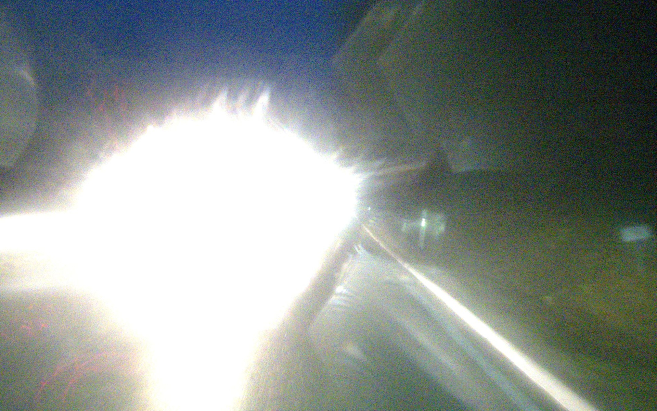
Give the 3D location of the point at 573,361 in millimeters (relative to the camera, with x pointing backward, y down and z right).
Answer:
(-9250, 1256, 1950)

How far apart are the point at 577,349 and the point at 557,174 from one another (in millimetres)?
18245

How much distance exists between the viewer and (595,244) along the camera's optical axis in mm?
16015

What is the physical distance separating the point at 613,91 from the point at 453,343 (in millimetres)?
12354

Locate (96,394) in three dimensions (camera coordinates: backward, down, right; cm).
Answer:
(-834, 136, -164)

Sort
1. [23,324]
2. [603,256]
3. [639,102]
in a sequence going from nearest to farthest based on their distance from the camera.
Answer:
[23,324] → [603,256] → [639,102]

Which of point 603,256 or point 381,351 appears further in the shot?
point 603,256

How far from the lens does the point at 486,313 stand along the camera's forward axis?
12900 millimetres

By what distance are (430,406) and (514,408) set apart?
571mm

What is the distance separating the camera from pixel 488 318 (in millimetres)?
12590

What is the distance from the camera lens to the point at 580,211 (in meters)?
19.1

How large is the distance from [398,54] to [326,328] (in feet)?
137

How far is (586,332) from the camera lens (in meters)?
11.6

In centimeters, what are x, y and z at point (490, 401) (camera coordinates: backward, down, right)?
(-833, 141, 117)

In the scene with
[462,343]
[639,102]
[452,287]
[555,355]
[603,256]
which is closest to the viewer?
[555,355]

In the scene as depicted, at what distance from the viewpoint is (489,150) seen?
44221mm

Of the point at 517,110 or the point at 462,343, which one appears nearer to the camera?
the point at 462,343

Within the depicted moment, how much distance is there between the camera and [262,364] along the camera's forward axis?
32.5 ft

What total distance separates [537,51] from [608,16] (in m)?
9.42

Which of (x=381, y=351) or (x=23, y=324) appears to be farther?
(x=23, y=324)

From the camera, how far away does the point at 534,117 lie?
1349 inches

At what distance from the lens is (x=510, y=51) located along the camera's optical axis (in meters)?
34.4

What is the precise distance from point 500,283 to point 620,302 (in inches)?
178
